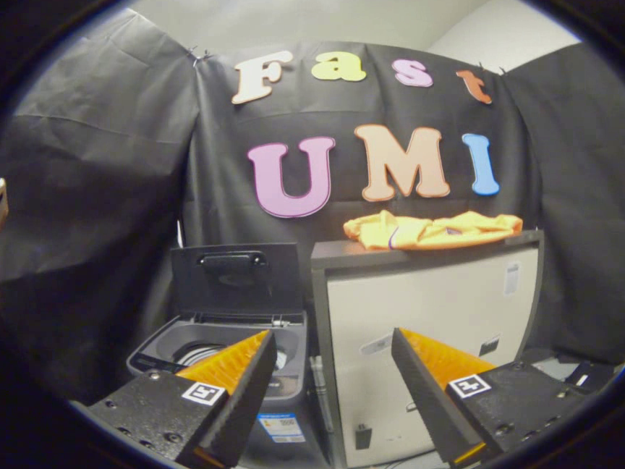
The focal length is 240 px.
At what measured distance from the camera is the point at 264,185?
2.622 ft

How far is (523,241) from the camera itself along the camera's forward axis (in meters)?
0.244

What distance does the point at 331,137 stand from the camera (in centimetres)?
75.1

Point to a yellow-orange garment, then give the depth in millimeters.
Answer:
(432, 231), 254 millimeters

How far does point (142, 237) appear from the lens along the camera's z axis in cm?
54.9

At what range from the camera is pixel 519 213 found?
74.9cm

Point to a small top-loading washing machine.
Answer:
(228,346)

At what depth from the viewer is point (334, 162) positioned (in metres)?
0.760

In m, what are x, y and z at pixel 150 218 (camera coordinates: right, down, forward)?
(-0.481, -0.055, 0.578)

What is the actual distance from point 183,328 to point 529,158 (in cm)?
161.3

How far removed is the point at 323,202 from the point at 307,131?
298 mm

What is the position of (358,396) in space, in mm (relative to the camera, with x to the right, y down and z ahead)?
(59, 273, 264)

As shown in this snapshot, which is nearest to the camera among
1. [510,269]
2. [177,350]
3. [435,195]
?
[510,269]

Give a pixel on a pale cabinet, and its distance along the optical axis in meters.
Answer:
(431, 315), 0.255 meters

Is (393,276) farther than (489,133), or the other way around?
(489,133)

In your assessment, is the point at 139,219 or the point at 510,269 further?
the point at 139,219

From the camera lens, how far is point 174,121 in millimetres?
616

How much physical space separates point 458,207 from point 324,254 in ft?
2.357

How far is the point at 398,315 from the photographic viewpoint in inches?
10.06

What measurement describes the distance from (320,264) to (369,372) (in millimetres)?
187
